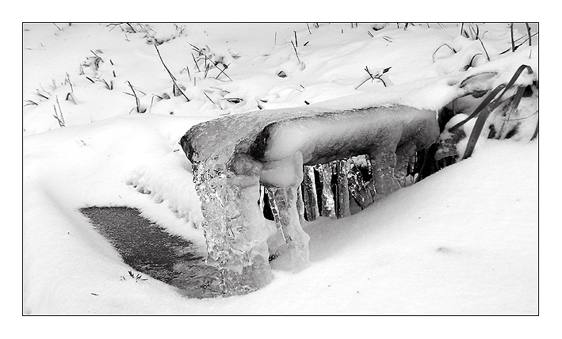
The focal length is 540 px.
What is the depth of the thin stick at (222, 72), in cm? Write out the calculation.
Edges: (214, 78), (231, 78)
Physical size ≈ 14.8 cm
Apparent size = 231 − 214 = 17 px
Depth = focal length × physical size ÷ apparent size = 540 × 14.8 ÷ 17 = 470.1 cm
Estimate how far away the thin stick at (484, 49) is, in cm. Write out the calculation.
Edges: (479, 38), (489, 60)
Physical size ≈ 12.3 cm
Apparent size = √((489 − 479)² + (60 − 38)²) = 24 px
Depth = focal length × physical size ÷ apparent size = 540 × 12.3 ÷ 24 = 276.8 cm
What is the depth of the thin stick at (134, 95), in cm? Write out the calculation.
Edges: (129, 81), (139, 113)
Physical size ≈ 27.8 cm
Apparent size = √((139 − 129)² + (113 − 81)²) = 34 px
Depth = focal length × physical size ÷ apparent size = 540 × 27.8 ÷ 34 = 441.5 cm
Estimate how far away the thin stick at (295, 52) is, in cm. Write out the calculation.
Edges: (291, 40), (300, 64)
Physical size ≈ 21.9 cm
Apparent size = √((300 − 291)² + (64 − 40)²) = 26 px
Depth = focal length × physical size ÷ apparent size = 540 × 21.9 ÷ 26 = 454.8 cm
